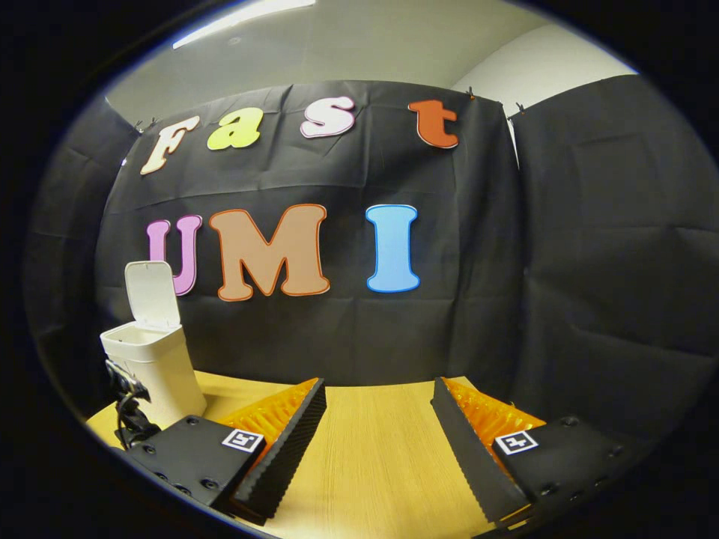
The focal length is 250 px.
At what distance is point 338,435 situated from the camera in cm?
44.2

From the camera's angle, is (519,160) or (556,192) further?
(519,160)

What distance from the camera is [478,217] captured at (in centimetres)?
72.6

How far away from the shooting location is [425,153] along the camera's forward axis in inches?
28.56

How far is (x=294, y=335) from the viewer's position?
0.700m

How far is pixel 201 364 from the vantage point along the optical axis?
0.682 m

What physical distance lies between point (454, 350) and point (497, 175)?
719 mm

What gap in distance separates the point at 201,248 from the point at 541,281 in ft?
3.678

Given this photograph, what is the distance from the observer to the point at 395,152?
713mm

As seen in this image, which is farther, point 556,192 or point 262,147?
point 262,147

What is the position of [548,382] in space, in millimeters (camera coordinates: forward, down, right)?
(549, 409, 621)

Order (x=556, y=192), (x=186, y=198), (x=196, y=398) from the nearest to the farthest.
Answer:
(x=196, y=398), (x=556, y=192), (x=186, y=198)

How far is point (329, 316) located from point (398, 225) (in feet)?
1.190

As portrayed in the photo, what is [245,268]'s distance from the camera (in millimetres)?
695

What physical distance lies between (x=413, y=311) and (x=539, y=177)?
0.698 m

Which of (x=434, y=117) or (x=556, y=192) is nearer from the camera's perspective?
(x=556, y=192)

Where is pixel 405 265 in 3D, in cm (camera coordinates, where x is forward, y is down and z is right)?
(71.7, -1.6, 13.5)

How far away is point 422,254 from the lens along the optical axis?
722 mm

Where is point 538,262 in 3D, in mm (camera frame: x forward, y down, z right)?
(668, -44, 594)

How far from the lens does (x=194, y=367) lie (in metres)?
0.679

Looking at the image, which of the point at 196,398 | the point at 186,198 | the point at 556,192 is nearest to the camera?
the point at 196,398

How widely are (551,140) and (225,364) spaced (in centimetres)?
141.1

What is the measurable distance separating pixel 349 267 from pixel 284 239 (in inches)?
8.42
